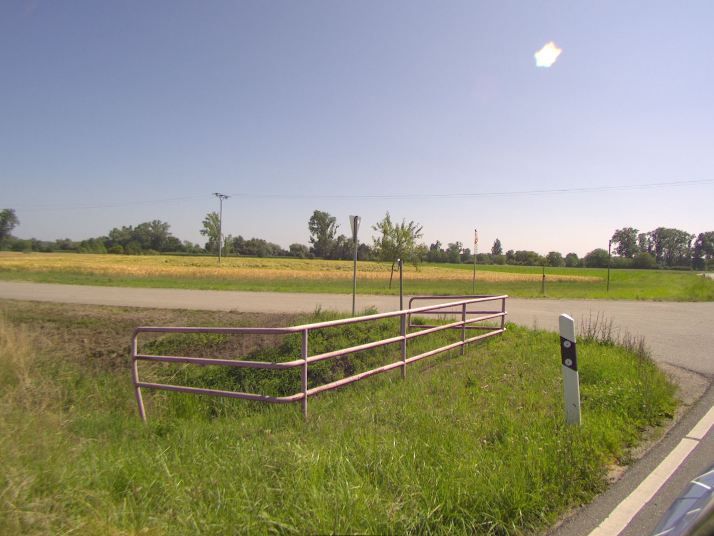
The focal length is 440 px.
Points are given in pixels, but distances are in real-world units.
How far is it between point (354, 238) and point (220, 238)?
195 ft

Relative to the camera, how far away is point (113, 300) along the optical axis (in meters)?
16.4

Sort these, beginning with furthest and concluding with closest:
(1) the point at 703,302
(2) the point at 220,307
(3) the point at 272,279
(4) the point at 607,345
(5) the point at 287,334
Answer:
1. (3) the point at 272,279
2. (1) the point at 703,302
3. (2) the point at 220,307
4. (5) the point at 287,334
5. (4) the point at 607,345

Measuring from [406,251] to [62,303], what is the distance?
54.0 feet

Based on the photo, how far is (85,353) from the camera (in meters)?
12.2

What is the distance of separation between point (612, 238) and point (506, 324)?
29.2m

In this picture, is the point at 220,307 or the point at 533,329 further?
the point at 220,307

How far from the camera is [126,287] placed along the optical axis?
856 inches

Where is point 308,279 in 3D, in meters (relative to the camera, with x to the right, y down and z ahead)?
(-3.85, 0.88, 34.72)

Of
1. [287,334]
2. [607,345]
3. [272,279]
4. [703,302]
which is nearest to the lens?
[607,345]

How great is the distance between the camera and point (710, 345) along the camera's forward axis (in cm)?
858

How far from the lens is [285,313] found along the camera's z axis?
1331 centimetres

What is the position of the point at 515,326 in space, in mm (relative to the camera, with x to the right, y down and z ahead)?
(3623, 1290, 10226)

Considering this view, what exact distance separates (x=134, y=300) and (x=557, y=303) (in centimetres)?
1565

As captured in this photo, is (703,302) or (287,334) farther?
(703,302)

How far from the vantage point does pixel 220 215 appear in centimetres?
6720

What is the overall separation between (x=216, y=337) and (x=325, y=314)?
9.98 ft

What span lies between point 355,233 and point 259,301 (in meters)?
6.07

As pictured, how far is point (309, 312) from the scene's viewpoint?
13.4 metres

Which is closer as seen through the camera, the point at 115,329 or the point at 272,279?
the point at 115,329

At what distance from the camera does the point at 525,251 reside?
28.5 metres

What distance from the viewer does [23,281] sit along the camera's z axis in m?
23.4

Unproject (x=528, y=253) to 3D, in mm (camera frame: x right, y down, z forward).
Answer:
(10912, -895, 28325)
